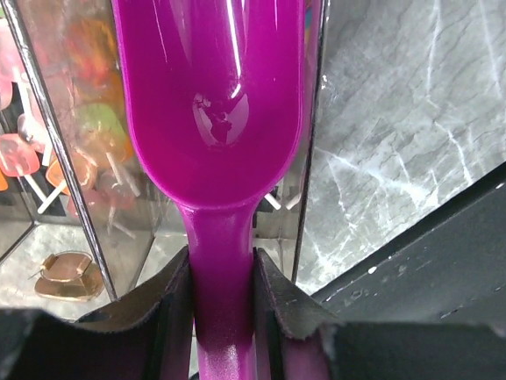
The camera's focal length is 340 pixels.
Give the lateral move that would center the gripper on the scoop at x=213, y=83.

0.3 centimeters left

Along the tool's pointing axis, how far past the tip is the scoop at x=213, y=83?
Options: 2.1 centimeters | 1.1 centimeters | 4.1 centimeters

2.1 centimeters

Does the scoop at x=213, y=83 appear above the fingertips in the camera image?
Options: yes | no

yes

